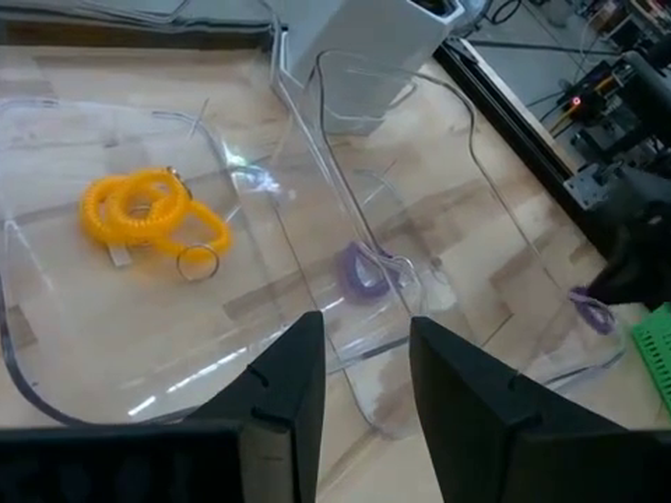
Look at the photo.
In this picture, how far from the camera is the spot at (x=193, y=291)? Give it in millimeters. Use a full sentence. The spot at (x=193, y=291) has a depth from the camera of 277 millimeters.
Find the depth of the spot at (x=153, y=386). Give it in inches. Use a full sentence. From the lens, the spot at (x=153, y=386) is about 9.3 inches away.
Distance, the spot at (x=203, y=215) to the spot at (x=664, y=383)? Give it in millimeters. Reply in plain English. Straight-line distance, the spot at (x=203, y=215) to the spot at (x=664, y=383): 532 millimeters.
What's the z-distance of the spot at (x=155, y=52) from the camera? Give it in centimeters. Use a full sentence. The spot at (x=155, y=52) sits 37.8 centimeters from the camera.
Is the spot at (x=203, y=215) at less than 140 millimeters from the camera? No
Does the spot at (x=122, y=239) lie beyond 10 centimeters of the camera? Yes
